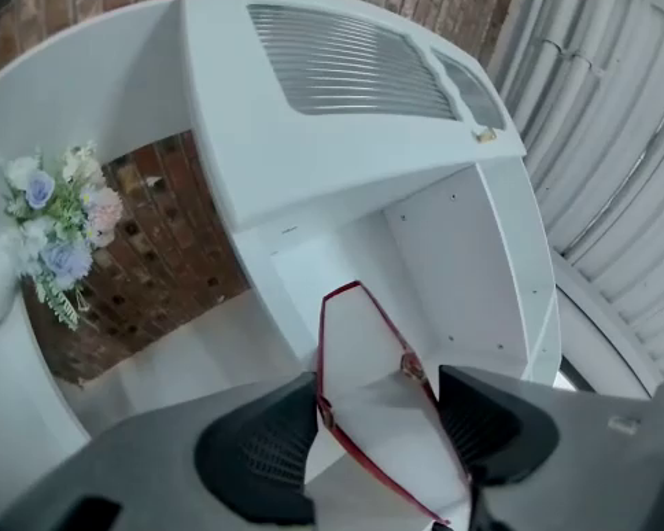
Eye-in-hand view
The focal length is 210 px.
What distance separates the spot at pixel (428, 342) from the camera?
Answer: 487 millimeters.
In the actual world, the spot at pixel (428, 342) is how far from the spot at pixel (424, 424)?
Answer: 482 millimeters.
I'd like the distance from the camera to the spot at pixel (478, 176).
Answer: 254 millimeters.
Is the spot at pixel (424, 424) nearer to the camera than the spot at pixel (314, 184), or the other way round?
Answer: The spot at pixel (424, 424).
